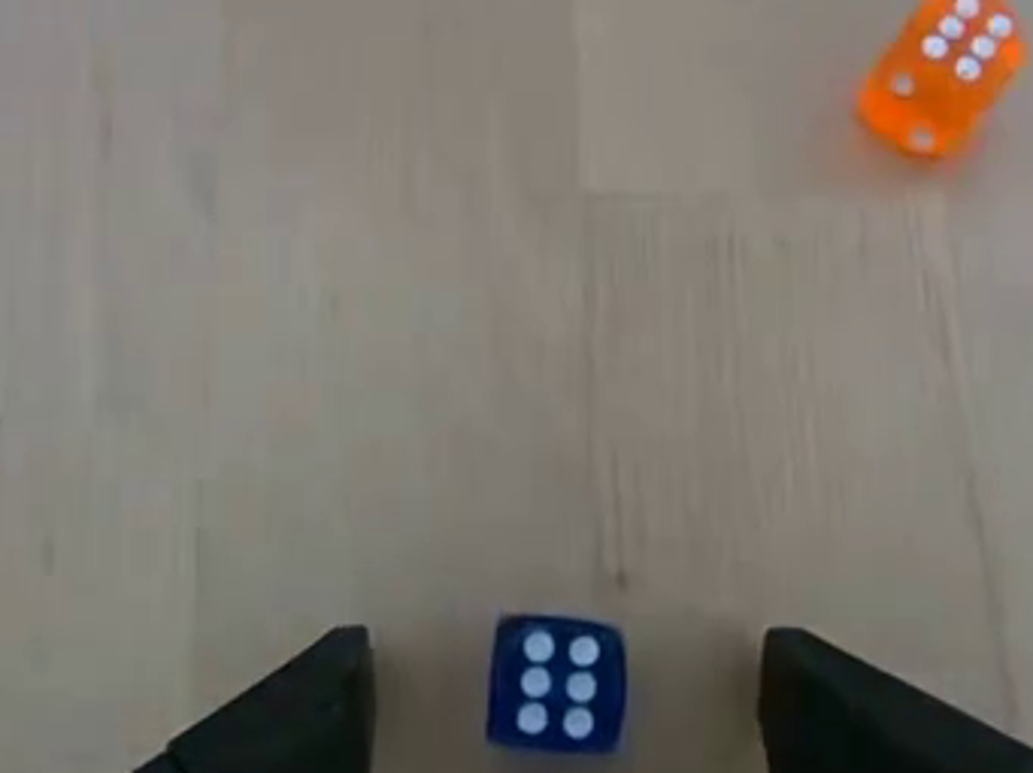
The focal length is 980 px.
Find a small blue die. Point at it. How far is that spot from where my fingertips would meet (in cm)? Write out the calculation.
Where the fingertips would meet: pixel (560, 671), depth ≈ 11.0 cm
Small blue die: pixel (555, 683), depth ≈ 10.9 cm
Forward = object depth - fingertip depth = 10.9 - 11.0 = -0.1 cm
Right of the fingertips ≈ -0.1 cm
Down from the fingertips ≈ 0.1 cm
Total distance = √(forward² + right² + down²) = √((-0.1)² + (-0.1)² + 0.1²) = 0.2 cm
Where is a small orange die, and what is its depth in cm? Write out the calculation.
Position in the image: (940, 74)
Edge pixels: (896, 40), (991, 105)
Size in pixels = √((991 - 896)² + (105 - 40)²) = 115 px
Actual size ≈ 1.4 cm
Distance from the camera = focal length · actual size / size in pixels = 980 · 1.4 / 115 = 11.9 cm
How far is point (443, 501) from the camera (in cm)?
11.9
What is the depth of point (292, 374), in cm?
12.2
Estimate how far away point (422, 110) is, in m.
0.130
